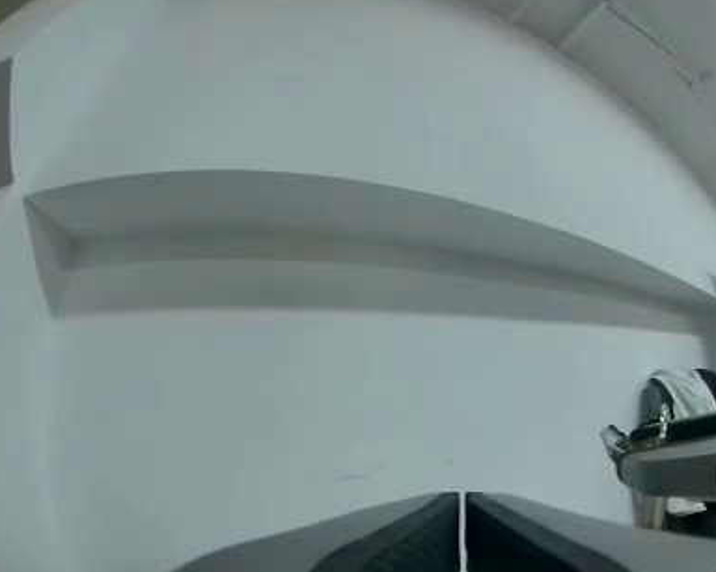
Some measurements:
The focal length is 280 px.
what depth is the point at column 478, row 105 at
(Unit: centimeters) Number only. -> 63.7
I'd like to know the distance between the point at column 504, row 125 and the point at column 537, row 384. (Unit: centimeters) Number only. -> 65.2
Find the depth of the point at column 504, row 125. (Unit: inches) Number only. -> 24.4
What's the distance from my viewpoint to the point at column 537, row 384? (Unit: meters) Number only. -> 0.513
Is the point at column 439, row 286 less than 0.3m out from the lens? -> No.
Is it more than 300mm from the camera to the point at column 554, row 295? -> Yes.
